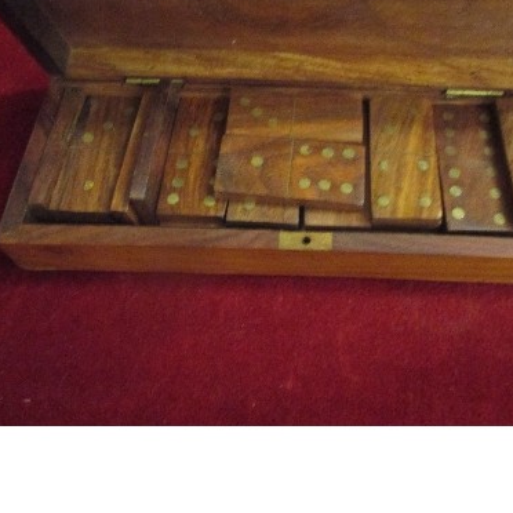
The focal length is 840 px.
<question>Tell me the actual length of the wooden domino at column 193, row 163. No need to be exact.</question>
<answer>About 5 centimeters, I think.</answer>
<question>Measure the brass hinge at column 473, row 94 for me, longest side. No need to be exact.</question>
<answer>Roughly 2 centimeters.</answer>
